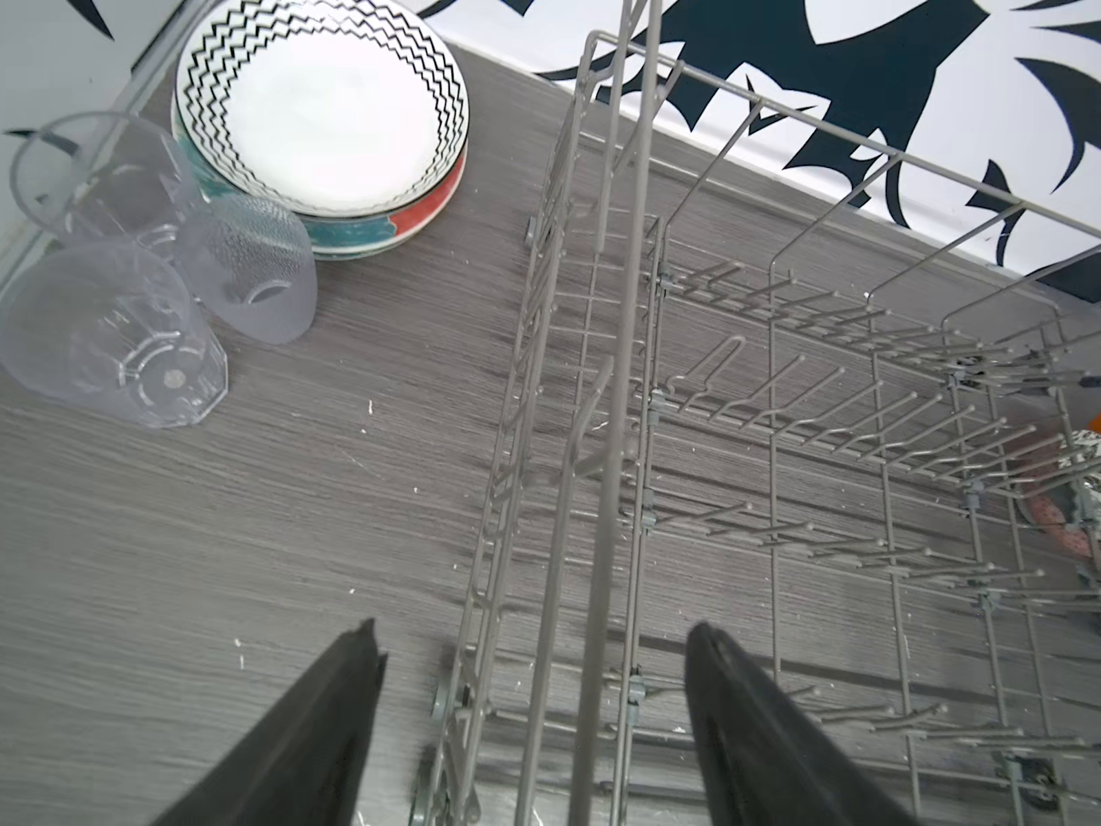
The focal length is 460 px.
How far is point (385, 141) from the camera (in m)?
0.389
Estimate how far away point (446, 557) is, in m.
0.327
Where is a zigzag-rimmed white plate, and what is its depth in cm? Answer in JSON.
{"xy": [321, 90], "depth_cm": 38.6}
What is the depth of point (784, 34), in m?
0.442
